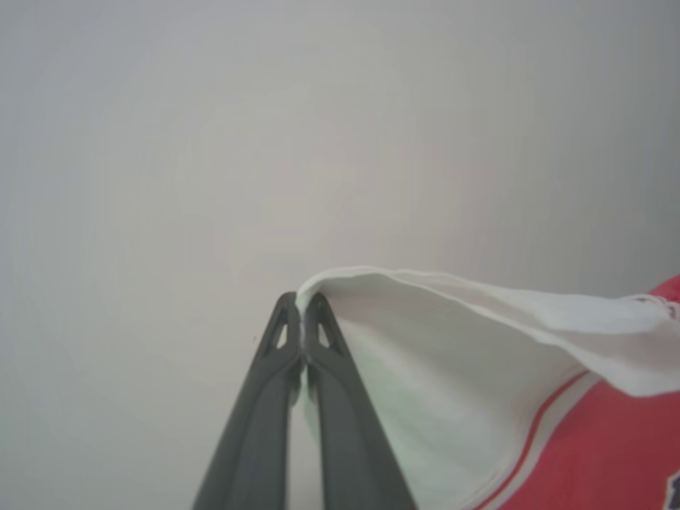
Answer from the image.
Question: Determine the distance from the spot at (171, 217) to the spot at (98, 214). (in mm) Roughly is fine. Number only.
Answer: 76

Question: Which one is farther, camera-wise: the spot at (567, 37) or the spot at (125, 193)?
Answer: spot at (567, 37)

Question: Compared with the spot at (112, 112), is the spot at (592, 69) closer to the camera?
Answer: No.

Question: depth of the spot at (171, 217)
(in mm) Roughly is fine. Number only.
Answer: 370

